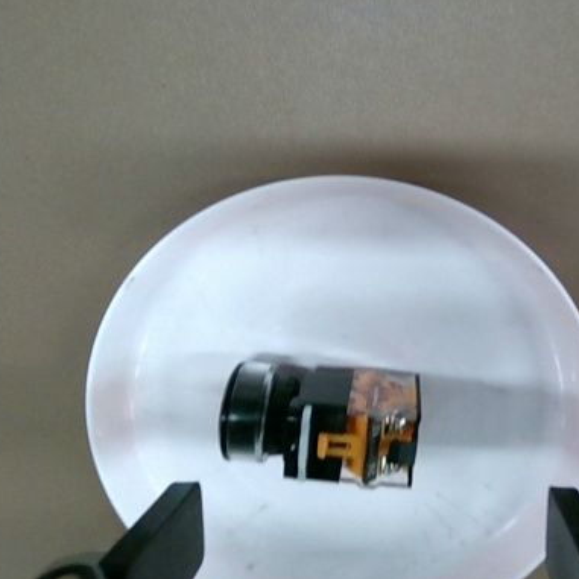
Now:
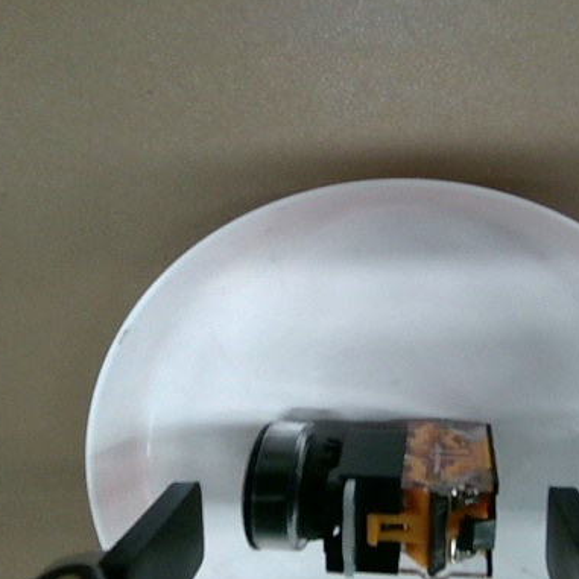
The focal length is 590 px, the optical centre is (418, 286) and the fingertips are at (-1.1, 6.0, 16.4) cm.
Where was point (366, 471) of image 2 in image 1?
[320, 400]
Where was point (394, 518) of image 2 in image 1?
[339, 438]
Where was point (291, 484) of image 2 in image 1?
[259, 410]
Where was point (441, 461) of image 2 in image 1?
[378, 397]
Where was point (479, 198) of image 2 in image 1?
[423, 197]
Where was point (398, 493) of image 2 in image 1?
[344, 418]
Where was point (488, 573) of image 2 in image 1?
[408, 484]
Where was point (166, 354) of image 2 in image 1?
[160, 302]
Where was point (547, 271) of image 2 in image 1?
[472, 258]
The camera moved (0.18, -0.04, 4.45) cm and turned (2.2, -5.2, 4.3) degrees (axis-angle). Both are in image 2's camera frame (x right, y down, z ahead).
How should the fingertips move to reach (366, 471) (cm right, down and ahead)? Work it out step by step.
Same point in image 1: (320, 400)
Lens distortion: small
Corrected for the turn = (320, 400) rotated by (-2.2, 5.2, -4.3) degrees = (383, 427)
Parallax in y = 427 − 471 = -44 px
Pixels from centre = 427 − 286 = 141 px
Depth = (focal length × move down − pixels from centre × move ahead) / parallax = (590 × (-0.04) − 141 × 4.45) / (-44) = (-23.6 − 627.45) / (-44) = -651.05 / (-44) = 14.8 cm
Right of the camera = (x − centre x) × depth / focal length = (366 − 418) × 14.8 / 590 = -1.3 cm
Down from the camera = (y − centre y) × depth / focal length = (471 − 286) × 14.8 / 590 = 4.6 cm
Offset = (right, down, depth) − fingertips = (-1.3, 4.6, 14.8) − (-1.1, 6.0, 16.4) = (-0.2, -1.4, -1.6) cm
Between the fingers? maybe
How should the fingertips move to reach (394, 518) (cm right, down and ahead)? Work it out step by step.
Same point in image 1: (339, 438)
Lens distortion: small
Corrected for the turn = (339, 438) rotated by (-2.2, 5.2, -4.3) degrees = (405, 465)
Parallax in y = 465 − 518 = -53 px
Pixels from centre = 465 − 286 = 179 px
Depth = (focal length × move down − pixels from centre × move ahead) / parallax = (590 × (-0.04) − 179 × 4.45) / (-53) = (-23.6 − 796.55) / (-53) = -820.15 / (-53) = 15.5 cm
Right of the camera = (x − centre x) × depth / focal length = (394 − 418) × 15.5 / 590 = -0.6 cm
Down from the camera = (y − centre y) × depth / focal length = (518 − 286) × 15.5 / 590 = 6.1 cm
Offset = (right, down, depth) − fingertips = (-0.6, 6.1, 15.5) − (-1.1, 6.0, 16.4) = (0.5, 0.1, -0.9) cm
Between the fingers? yes
